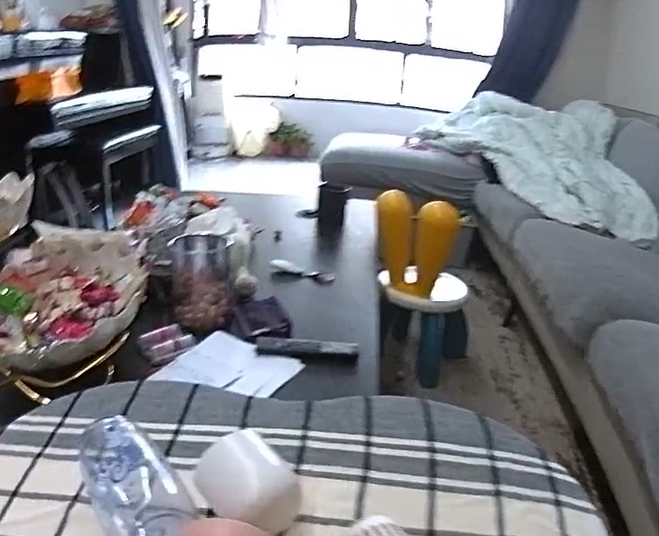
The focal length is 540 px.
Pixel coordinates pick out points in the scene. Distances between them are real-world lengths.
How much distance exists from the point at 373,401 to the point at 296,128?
439.3 centimetres

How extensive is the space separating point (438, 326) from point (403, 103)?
141.60 inches

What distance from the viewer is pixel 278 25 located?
4.11 m

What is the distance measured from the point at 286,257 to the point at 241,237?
0.534 ft

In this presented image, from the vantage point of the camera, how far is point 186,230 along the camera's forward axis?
1118 mm

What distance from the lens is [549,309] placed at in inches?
51.54

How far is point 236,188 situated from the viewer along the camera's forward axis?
343.1cm

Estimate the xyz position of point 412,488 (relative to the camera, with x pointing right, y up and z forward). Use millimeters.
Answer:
(75, -187, 432)

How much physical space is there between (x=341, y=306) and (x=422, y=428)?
1.568 ft

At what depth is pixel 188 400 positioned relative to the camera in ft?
1.71

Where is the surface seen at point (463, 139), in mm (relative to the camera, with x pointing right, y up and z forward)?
(642, 637, 2492)

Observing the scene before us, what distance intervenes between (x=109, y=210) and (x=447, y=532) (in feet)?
8.51

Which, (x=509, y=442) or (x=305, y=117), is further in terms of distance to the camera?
(x=305, y=117)

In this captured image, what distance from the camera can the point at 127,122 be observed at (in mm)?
2931

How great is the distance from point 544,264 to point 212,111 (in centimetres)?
381.8

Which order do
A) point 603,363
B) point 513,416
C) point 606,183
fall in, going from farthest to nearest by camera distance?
point 606,183, point 513,416, point 603,363

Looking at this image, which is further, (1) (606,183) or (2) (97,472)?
(1) (606,183)

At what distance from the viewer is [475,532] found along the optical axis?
38.9cm

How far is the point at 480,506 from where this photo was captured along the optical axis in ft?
1.36

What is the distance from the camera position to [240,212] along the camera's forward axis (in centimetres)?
148.0

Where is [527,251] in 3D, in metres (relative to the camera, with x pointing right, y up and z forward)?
(0.600, 0.070, 1.567)

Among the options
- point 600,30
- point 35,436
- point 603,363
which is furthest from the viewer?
point 600,30

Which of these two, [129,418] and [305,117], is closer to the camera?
[129,418]
